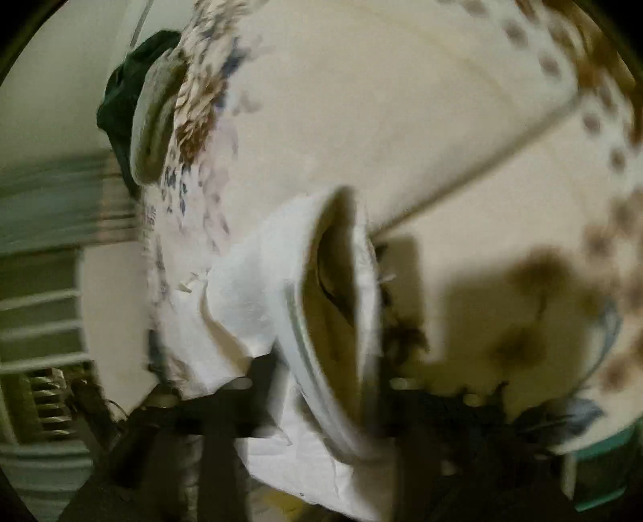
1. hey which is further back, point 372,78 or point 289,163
Looks like point 289,163.
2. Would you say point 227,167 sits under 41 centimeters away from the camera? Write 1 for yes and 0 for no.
1
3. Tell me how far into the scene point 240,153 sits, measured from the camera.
Its depth is about 19.7 centimeters.
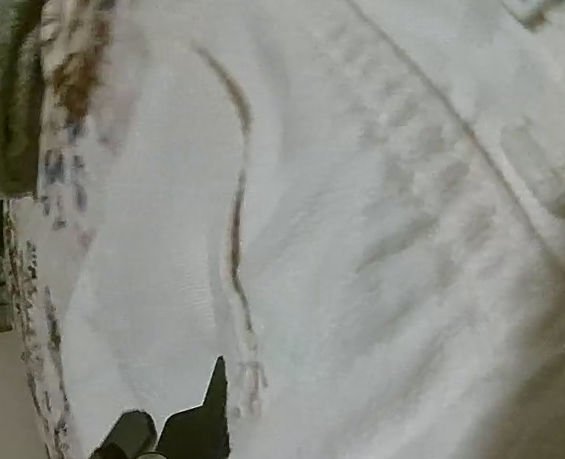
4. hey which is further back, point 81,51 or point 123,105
Looks like point 81,51.
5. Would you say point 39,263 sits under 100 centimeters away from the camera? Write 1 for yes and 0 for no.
1
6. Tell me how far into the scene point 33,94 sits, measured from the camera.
Its depth is about 53.7 centimeters.
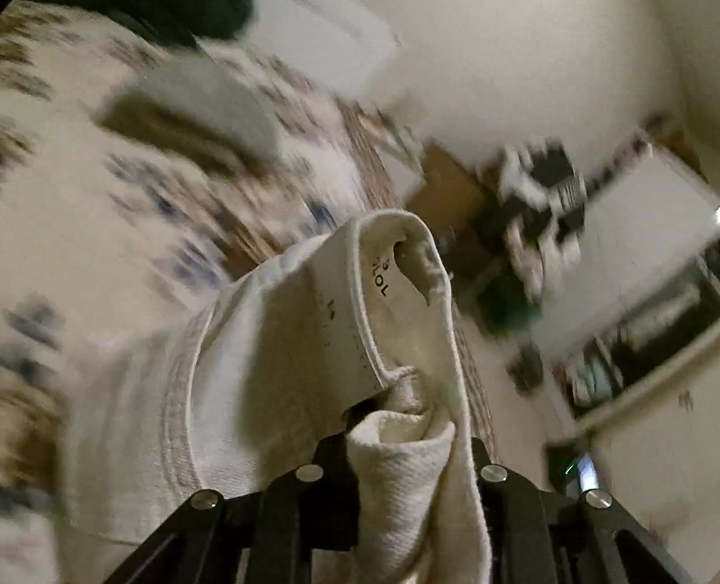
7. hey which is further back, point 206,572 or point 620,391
Looks like point 620,391.
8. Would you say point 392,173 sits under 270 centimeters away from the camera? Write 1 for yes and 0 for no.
1
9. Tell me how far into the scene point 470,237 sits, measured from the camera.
Its depth is about 205.8 centimeters.
